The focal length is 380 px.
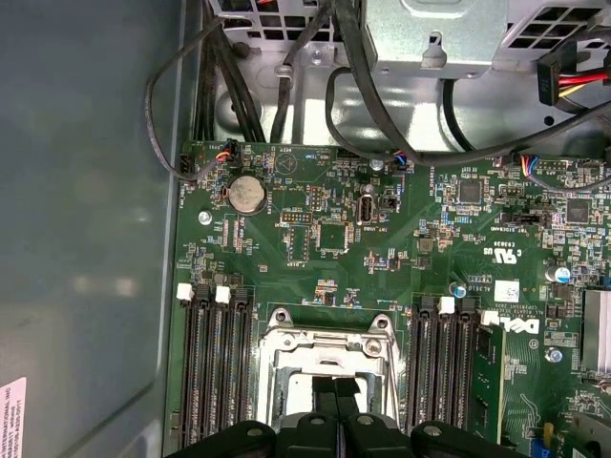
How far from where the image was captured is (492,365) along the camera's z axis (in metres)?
0.179

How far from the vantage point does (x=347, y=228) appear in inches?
8.26

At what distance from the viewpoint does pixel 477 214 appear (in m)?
0.206

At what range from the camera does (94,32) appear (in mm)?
137

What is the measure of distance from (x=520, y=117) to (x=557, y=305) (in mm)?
109

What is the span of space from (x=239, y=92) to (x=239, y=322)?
5.27 inches

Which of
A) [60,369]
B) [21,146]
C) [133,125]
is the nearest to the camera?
[21,146]

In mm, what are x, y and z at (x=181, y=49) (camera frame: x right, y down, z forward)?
(-63, -95, 191)

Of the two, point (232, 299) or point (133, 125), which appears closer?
point (133, 125)

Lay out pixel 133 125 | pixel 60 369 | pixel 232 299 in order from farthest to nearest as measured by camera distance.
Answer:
1. pixel 232 299
2. pixel 133 125
3. pixel 60 369

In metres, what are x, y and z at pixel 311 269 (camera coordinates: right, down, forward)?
(0.003, 0.020, 0.210)

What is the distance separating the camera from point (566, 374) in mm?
201

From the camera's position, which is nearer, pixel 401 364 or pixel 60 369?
pixel 60 369

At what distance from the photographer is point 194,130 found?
0.227 meters

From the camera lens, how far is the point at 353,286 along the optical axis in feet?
0.685

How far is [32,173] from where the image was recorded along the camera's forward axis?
0.111 meters

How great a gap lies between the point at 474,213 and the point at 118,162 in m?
0.179

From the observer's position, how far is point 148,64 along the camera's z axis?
0.177 metres

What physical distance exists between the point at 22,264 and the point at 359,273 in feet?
0.495

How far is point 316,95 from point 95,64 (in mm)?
124

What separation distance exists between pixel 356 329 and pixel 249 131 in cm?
13.0

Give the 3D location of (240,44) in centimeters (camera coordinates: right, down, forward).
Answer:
(-3.9, -11.4, 22.4)

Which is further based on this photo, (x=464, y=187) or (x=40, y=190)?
(x=464, y=187)
